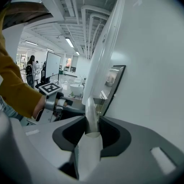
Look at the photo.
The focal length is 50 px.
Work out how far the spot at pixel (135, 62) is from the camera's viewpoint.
8.3cm.
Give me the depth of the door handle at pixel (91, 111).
10.7cm.
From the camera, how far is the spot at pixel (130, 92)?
8.7cm.
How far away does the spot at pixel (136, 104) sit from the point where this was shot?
7.0cm.
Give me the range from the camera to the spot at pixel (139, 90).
6.9cm.
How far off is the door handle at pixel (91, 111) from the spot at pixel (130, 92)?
8.5cm.
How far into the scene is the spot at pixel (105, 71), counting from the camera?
23.7cm.
